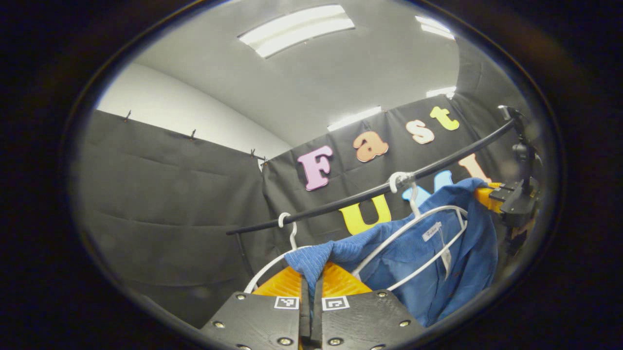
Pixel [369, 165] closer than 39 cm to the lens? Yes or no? No.
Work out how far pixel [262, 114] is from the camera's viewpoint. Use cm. Approx. 220.9 cm.
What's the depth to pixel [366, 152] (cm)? Approx. 100.6 cm.
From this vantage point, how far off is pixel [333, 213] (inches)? Approx. 38.5 in.
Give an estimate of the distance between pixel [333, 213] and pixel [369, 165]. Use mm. Approx. 431 mm.
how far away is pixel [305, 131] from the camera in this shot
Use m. Approx. 2.833 m.
